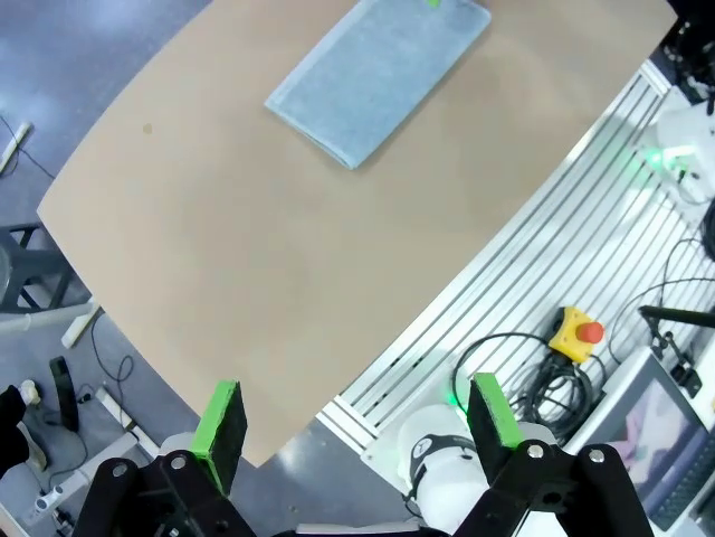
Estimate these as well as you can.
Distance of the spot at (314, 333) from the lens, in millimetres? ~563 millimetres
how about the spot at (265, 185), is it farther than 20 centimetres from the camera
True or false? true
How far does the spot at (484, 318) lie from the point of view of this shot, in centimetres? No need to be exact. ~69 centimetres
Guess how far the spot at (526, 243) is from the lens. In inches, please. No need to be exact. ~27 inches
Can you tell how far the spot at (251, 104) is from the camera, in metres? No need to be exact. ~0.55 metres
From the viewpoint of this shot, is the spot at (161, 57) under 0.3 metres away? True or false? false
